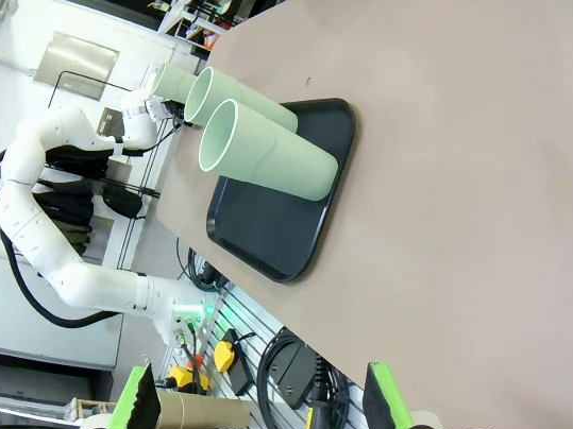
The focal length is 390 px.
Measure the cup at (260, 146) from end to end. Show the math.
True size ~ 16.9 cm
Opposite edges: (204, 131), (337, 167)
Size in pixels = sqrt((337 - 204)**2 + (167 - 131)**2) = 138 px
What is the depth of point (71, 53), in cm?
343.9
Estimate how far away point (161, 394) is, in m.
0.69
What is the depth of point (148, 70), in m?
3.81
